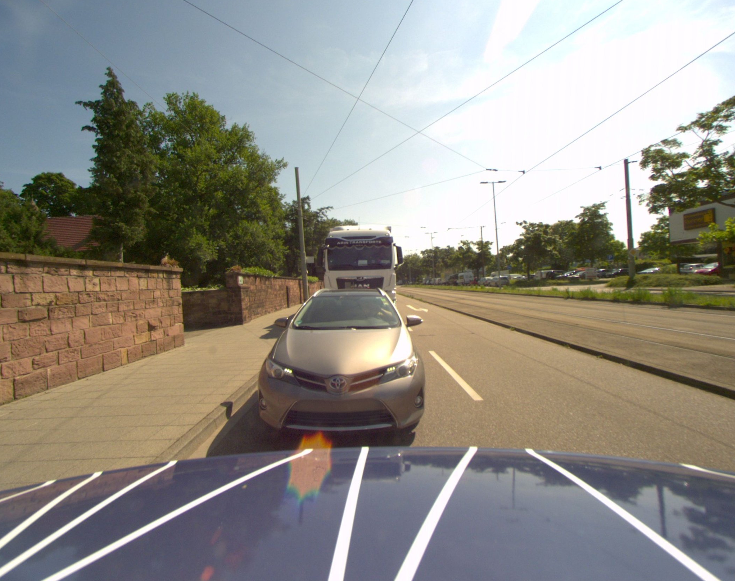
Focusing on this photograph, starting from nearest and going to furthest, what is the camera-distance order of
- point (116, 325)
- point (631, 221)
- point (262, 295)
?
point (116, 325) → point (262, 295) → point (631, 221)

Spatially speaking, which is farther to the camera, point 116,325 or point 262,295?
point 262,295

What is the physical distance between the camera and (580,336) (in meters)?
8.31

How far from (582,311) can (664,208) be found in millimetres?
14871

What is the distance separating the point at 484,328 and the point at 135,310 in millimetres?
9825

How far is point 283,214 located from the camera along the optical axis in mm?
39732

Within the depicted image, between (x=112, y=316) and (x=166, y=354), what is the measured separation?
70.7 inches

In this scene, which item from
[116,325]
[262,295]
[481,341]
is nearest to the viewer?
[116,325]

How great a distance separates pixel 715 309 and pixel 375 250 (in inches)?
439

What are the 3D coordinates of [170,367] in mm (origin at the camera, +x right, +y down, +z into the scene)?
(-3934, 1535, 6365)

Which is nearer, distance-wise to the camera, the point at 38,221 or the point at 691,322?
the point at 691,322

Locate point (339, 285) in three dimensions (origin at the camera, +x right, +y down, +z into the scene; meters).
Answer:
(-0.94, -0.15, 10.59)

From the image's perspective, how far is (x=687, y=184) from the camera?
17728 mm

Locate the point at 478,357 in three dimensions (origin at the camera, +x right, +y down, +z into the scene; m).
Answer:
(2.38, 1.44, 6.93)

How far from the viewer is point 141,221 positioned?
14036 mm

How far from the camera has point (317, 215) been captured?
37.9 meters

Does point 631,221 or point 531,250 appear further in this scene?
point 531,250

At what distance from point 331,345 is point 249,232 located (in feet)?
93.4

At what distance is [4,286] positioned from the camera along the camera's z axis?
414 centimetres

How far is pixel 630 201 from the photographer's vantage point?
26229 millimetres

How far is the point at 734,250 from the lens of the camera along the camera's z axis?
87.3ft

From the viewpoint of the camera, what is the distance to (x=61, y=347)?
4.87 m

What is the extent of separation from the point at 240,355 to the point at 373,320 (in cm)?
418
